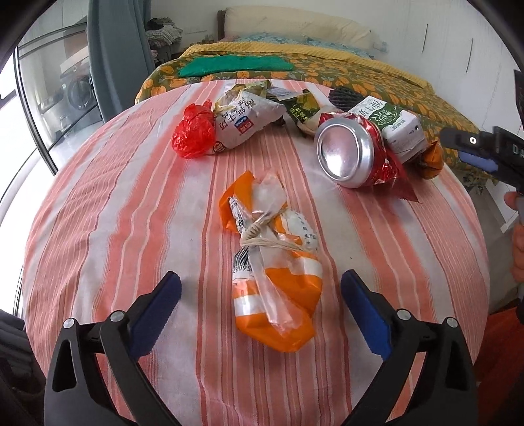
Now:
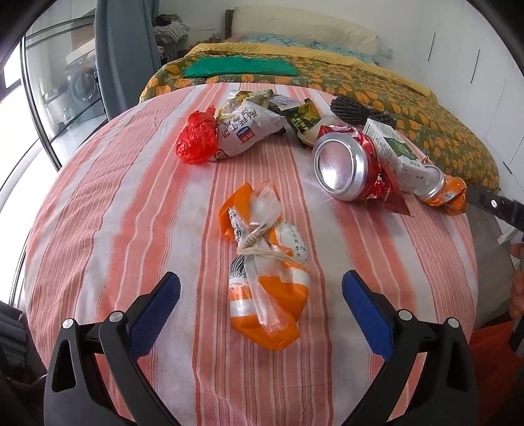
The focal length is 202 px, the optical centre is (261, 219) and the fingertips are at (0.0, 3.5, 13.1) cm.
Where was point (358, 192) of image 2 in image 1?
[365, 177]
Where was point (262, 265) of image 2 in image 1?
[269, 256]
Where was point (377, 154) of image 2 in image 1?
[381, 139]
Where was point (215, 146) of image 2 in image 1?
[212, 138]
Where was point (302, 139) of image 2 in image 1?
[302, 128]
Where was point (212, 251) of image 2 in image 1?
[213, 245]
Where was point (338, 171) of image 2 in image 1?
[343, 157]
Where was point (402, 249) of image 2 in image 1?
[413, 236]
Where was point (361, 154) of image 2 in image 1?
[366, 138]
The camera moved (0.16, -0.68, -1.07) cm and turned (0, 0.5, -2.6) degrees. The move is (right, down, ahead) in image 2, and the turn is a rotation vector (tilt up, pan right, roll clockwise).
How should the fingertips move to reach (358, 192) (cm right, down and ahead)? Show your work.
Same point in image 1: (365, 177)
Lens distortion: too large to triangulate
Estimated depth ≈ 15.0 cm
Right of the camera ≈ 8.0 cm
Down from the camera ≈ -2.2 cm
From the fingertips = (right, down, depth) - fingertips = (8.0, -2.2, 15.0) - (0.0, 3.5, 13.1) = (8.0, -5.7, 1.9) cm
If I closed now, would that point be between the fingertips? no
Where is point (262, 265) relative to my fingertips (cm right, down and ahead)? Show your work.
Same point in image 1: (269, 256)
Lens distortion: small
Without the rotation = (269, 256) rotated by (0, -0.5, 2.6) degrees = (266, 256)
Parallax in y = 256 - 265 = -9 px, too small to triangulate
Estimated depth ≈ 10.0 cm
Right of the camera = (x - centre x) * depth / focal length = (262 - 261) * 10.0 / 202 = 0.0 cm
Down from the camera = (y - centre y) * depth / focal length = (265 - 219) * 10.0 / 202 = 2.3 cm
From the fingertips = (right, down, depth) - fingertips = (0.0, 2.3, 10.0) - (0.0, 3.5, 13.1) = (0.0, -1.2, -3.1) cm
If I closed now, would that point be between the fingertips? no
